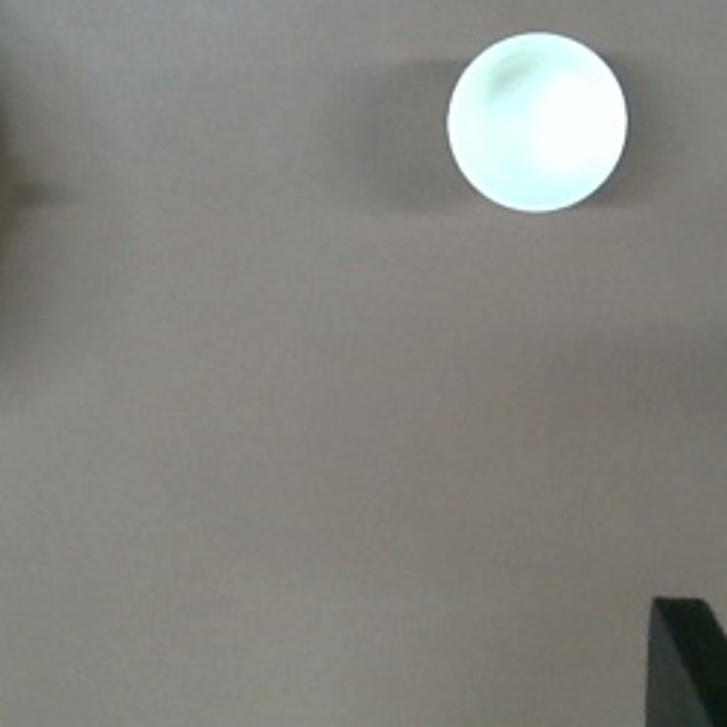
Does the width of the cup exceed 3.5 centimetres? Yes.
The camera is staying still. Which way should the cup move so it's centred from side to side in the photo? left
